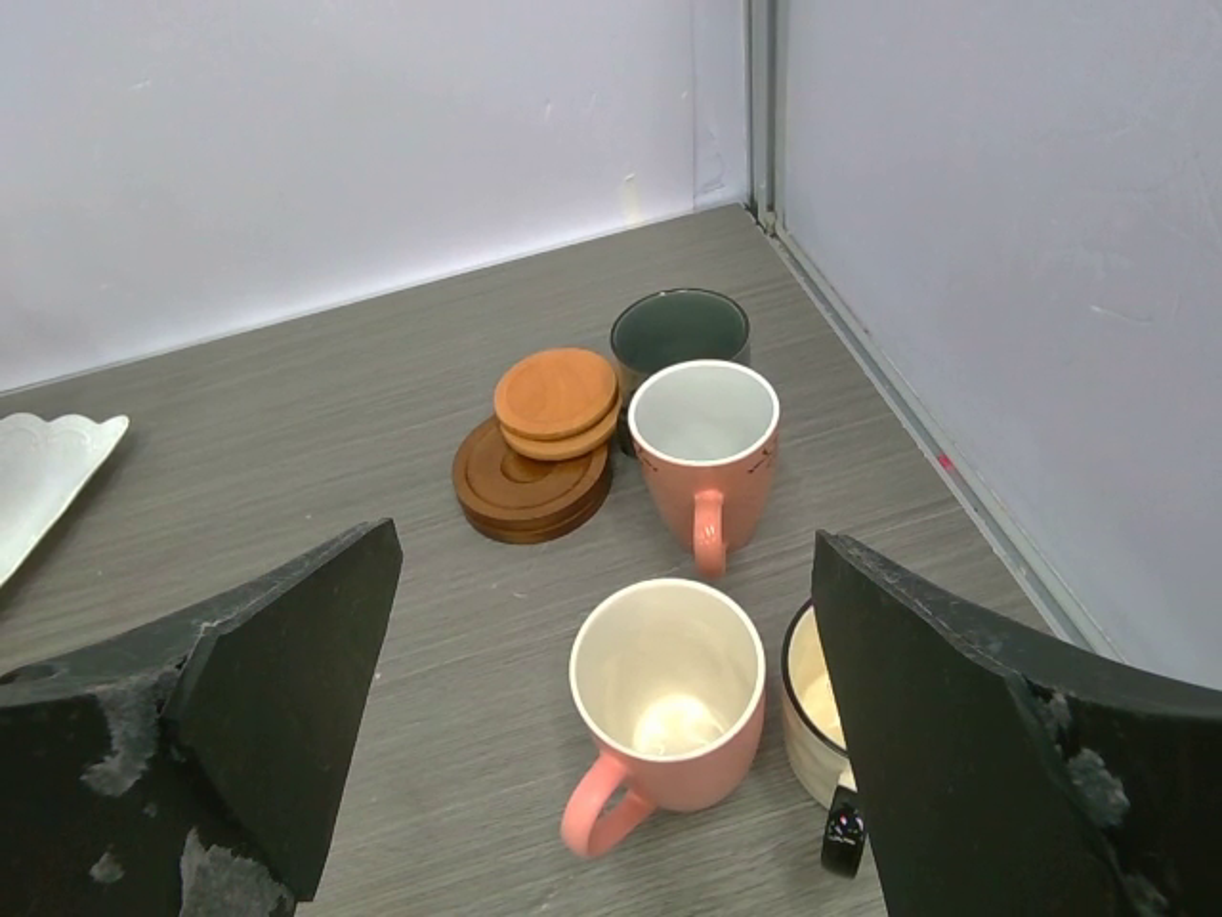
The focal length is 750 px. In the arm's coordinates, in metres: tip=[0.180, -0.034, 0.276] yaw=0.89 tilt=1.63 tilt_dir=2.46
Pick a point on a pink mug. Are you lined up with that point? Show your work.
Pink mug: at (669, 658)
Going straight down, the gripper lands at: (708, 891)
Error right in the image ≈ -0.008 m
Error up in the image ≈ 0.089 m
Image right, in the arm's axes = (cos(yaw), sin(yaw)) = (cos(0.89), sin(0.89)) = (0.629, 0.777)
Image up, in the arm's axes = (-sin(yaw), cos(yaw)) = (-0.777, 0.629)
Move = error right × image right + error up × image up = -0.008 × (0.629, 0.777) + 0.089 × (-0.777, 0.629) = (-0.074, 0.050) m
Target = tip + move = (0.180, -0.034) + (-0.074, 0.050) = (0.106, 0.016) m
Distance to move = √((-0.074)² + 0.050²) = 0.089 m
Lined up (within 0.02 m)? 0.089 ≥ 0.02, so no
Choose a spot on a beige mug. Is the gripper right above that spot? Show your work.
Beige mug: at (816, 749)
Going straight down, the gripper lands at: (708, 891)
Error right in the image ≈ 0.054 m
Error up in the image ≈ 0.038 m
Image right, in the arm's axes = (cos(yaw), sin(yaw)) = (cos(0.89), sin(0.89)) = (0.629, 0.777)
Image up, in the arm's axes = (-sin(yaw), cos(yaw)) = (-0.777, 0.629)
Move = error right × image right + error up × image up = 0.054 × (0.629, 0.777) + 0.038 × (-0.777, 0.629) = (0.004, 0.066) m
Target = tip + move = (0.180, -0.034) + (0.004, 0.066) = (0.184, 0.032) m
Distance to move = √(0.004² + 0.066²) = 0.066 m
Lined up (within 0.02 m)? 0.066 ≥ 0.02, so no
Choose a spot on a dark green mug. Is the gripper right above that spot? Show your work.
Dark green mug: at (673, 325)
Going straight down, the gripper lands at: (708, 891)
Error right in the image ≈ 0.007 m (measured in the arm's xy plane; from this camera angle, the point appears left of the landing spot)
Error up in the image ≈ 0.327 m
Image right, in the arm's axes = (cos(yaw), sin(yaw)) = (cos(0.89), sin(0.89)) = (0.629, 0.777)
Image up, in the arm's axes = (-sin(yaw), cos(yaw)) = (-0.777, 0.629)
Move = error right × image right + error up × image up = 0.007 × (0.629, 0.777) + 0.327 × (-0.777, 0.629) = (-0.250, 0.211) m
Target = tip + move = (0.180, -0.034) + (-0.250, 0.211) = (-0.070, 0.177) m
Distance to move = √((-0.250)² + 0.211²) = 0.327 m
Lined up (within 0.02 m)? 0.327 ≥ 0.02, so no
